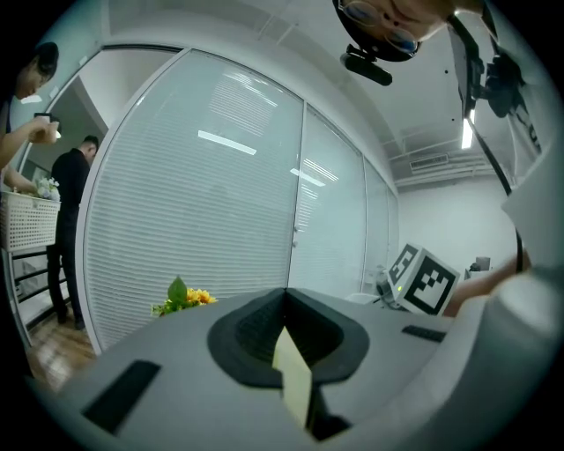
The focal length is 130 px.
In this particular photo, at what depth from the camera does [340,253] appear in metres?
1.029

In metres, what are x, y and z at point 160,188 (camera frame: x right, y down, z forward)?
(-0.506, -0.152, 0.429)

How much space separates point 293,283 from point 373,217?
1.303 m

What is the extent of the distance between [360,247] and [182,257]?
1.426 m

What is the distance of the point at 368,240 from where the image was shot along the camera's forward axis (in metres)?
1.335

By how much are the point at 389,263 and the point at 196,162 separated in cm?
269.6

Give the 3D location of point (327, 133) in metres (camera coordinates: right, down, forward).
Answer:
(0.416, -0.848, 1.063)

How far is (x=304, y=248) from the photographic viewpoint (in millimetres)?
821

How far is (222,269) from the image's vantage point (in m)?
0.564

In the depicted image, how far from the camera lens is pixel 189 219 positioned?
1.634 feet

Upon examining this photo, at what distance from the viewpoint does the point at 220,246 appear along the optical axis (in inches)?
22.29

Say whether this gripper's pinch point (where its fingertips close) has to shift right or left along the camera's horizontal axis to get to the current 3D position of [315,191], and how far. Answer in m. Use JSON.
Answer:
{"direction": "right", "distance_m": 0.226}

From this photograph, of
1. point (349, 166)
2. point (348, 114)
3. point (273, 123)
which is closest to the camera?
point (273, 123)

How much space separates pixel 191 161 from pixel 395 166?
3.509m

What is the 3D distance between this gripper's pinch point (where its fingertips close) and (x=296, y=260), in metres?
0.698

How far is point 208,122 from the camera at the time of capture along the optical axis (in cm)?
53.2

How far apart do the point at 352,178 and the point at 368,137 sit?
1132 millimetres

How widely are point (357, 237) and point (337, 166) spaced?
0.701 m

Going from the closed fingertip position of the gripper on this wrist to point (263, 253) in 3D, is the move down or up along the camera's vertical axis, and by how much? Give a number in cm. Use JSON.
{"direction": "down", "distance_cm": 9.7}

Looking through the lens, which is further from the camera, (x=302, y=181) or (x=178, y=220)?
(x=302, y=181)

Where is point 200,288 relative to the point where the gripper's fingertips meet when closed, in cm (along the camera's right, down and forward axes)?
(-37.2, 23.1, 39.2)

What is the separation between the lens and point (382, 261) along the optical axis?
1.586 meters

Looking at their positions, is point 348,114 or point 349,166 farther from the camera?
point 348,114

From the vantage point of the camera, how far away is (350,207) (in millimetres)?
1144

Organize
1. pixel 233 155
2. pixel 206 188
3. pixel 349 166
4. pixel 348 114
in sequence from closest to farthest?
1. pixel 206 188
2. pixel 233 155
3. pixel 349 166
4. pixel 348 114

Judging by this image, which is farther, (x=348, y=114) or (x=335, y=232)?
(x=348, y=114)

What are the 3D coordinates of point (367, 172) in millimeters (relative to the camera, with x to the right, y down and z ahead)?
(1056, -655, 1442)
